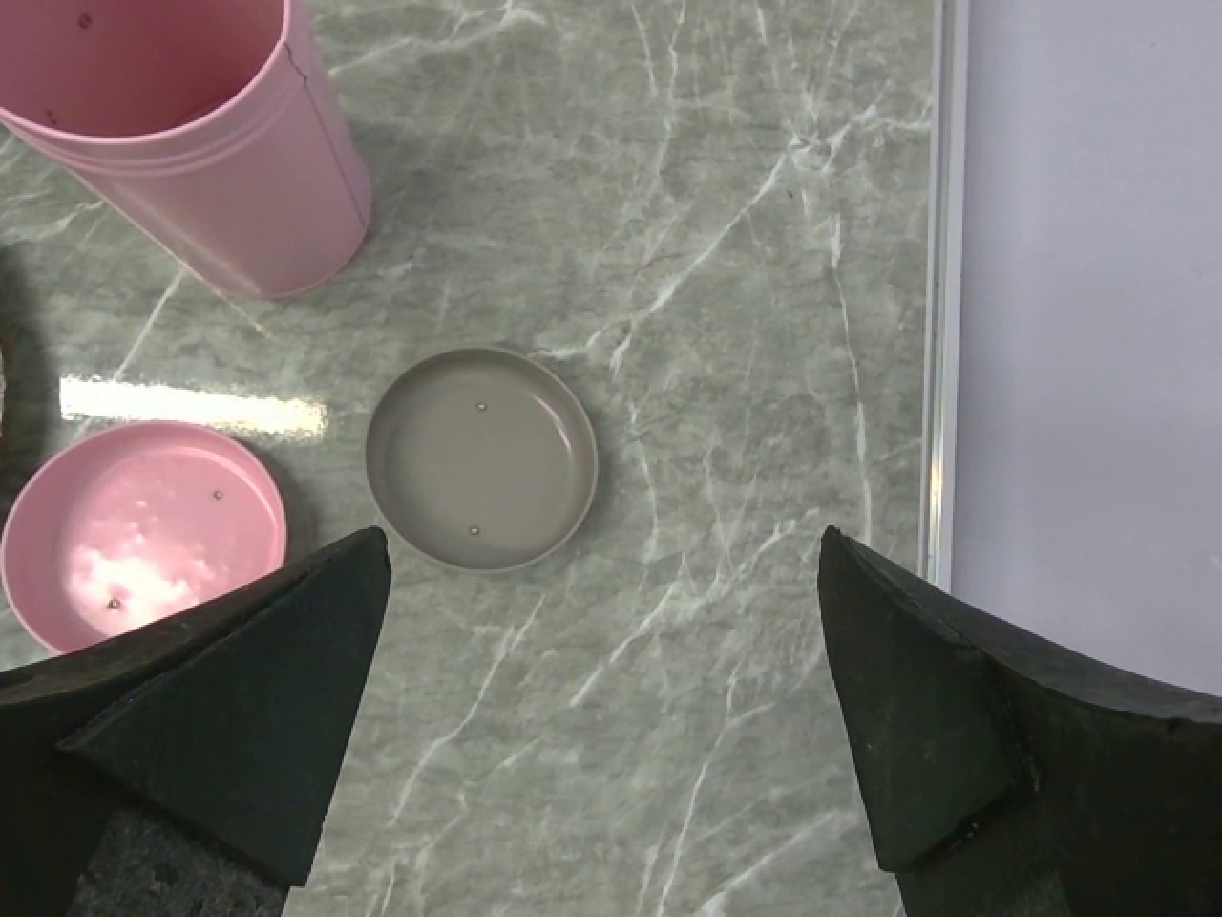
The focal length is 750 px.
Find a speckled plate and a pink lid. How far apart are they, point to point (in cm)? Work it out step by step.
Speckled plate: at (482, 449), depth ≈ 38.0 cm
Pink lid: at (155, 516), depth ≈ 35.1 cm
Difference across the image ≈ 15.2 cm
Depth difference = 38.0 - 35.1 = 2.9 cm
Distance = √(difference across the image² + depth difference²) = √(15.2² + 2.9²) = 15.5 cm
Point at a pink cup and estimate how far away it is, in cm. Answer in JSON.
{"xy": [104, 67], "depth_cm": 30.7}
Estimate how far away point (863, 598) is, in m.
0.120
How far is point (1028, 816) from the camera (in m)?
0.070
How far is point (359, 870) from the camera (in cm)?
36.0
